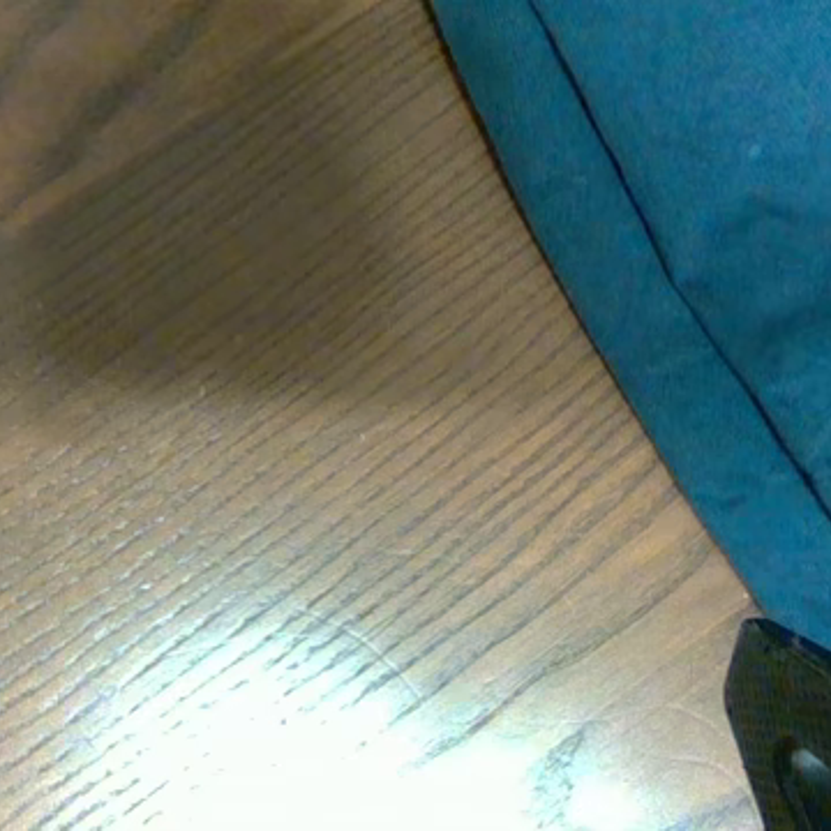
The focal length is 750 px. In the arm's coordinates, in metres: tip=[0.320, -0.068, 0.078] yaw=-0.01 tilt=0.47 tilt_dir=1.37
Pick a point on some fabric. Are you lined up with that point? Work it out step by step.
Fabric: at (804, 169)
Where the gripper would land: (318, 567)
Offset right in the picture ≈ 0.117 m
Offset up in the picture ≈ 0.097 m
Picture right, in the arm's axes = (cos(yaw), sin(yaw)) = (cos(-0.01), sin(-0.01)) = (1.000, -0.010)
Picture up, in the arm's axes = (-sin(yaw), cos(yaw)) = (0.010, 1.000)
Move = offset right × picture right + offset up × picture up = 0.117 × (1.000, -0.010) + 0.097 × (0.010, 1.000) = (0.118, 0.096) m
Goal = tip + move = (0.320, -0.068) + (0.118, 0.096) = (0.438, 0.028) m
Distance to move = √(0.118² + 0.096²) = 0.152 m
Lined up (within 0.02 m)? 0.152 ≥ 0.02, so no
